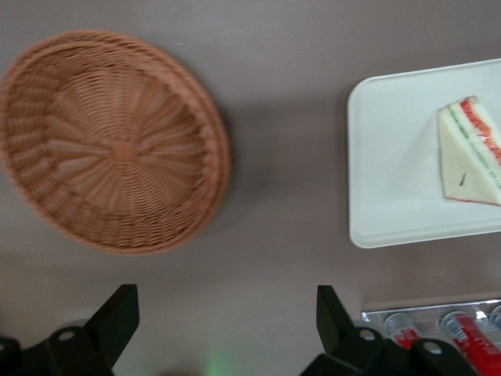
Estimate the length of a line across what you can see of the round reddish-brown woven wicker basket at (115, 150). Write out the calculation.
Real size ~ 28.9 cm
Opposite edges: (115, 34), (115, 252)
Apparent size = 252 - 34 = 218 px
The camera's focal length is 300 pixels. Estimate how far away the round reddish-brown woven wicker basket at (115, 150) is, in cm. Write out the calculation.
Distance from the camera = focal length * real size / apparent size = 300 * 28.9 / 218 = 39.8 cm
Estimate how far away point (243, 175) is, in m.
0.453
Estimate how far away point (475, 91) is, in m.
0.405
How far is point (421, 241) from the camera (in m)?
0.498
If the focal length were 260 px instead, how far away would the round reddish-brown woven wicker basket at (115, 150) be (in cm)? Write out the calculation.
Distance from the camera = focal length * real size / apparent size = 260 * 28.9 / 218 = 34.5 cm
